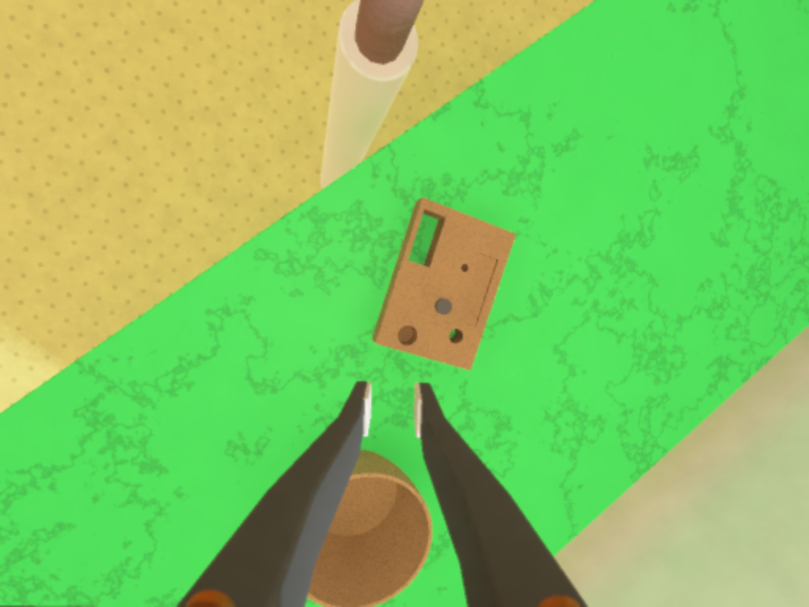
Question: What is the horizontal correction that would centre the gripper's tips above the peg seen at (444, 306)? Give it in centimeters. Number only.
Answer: 12.8

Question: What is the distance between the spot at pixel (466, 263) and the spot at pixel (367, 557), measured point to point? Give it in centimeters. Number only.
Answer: 38.2

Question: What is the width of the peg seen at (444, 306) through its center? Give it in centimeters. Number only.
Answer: 1.9

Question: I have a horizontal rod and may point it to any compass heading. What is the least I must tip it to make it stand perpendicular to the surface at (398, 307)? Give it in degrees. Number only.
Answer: 90

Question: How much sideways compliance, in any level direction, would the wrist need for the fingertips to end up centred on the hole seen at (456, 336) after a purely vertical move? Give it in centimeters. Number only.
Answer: 15.4

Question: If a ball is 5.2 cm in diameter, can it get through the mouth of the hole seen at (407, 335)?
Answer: no

